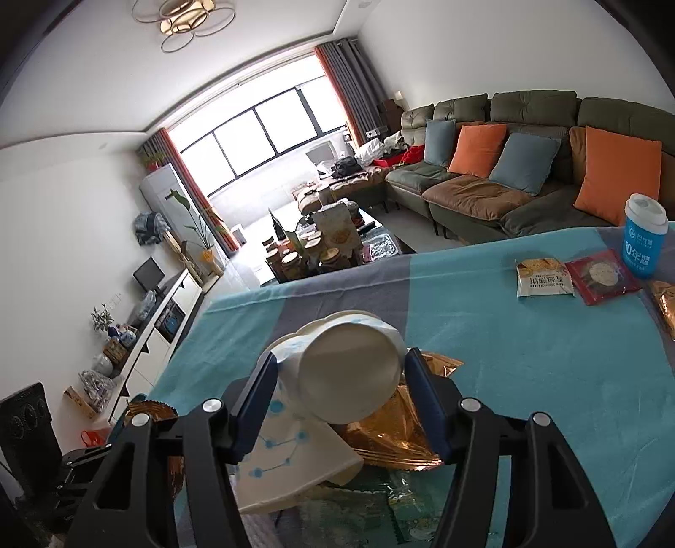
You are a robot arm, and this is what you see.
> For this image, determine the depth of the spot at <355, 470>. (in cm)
around 11.7 cm
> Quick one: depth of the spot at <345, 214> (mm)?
around 1051 mm
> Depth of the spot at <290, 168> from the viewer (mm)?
around 4224 mm
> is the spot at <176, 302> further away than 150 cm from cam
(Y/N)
Y
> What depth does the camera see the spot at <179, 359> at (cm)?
around 34.4 cm
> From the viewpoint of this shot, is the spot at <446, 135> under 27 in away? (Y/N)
N
